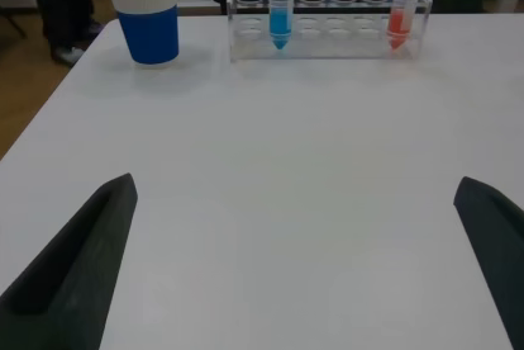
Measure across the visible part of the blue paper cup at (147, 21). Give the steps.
Physical span ≈ 6.2 cm
Edge pixels: (121, 22), (176, 20)
Span in pixels = √((176 − 121)² + (22 − 20)²) = 55 px
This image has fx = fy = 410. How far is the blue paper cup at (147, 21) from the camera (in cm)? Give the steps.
Distance = focal length × physical span ÷ span in pixels = 410 × 6.2 ÷ 55 = 46.2 cm
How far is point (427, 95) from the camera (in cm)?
44.7
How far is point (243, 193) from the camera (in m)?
0.335
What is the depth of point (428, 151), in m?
0.375
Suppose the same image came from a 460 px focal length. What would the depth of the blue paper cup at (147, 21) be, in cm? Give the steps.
Distance = focal length × physical span ÷ span in pixels = 460 × 6.2 ÷ 55 = 51.9 cm
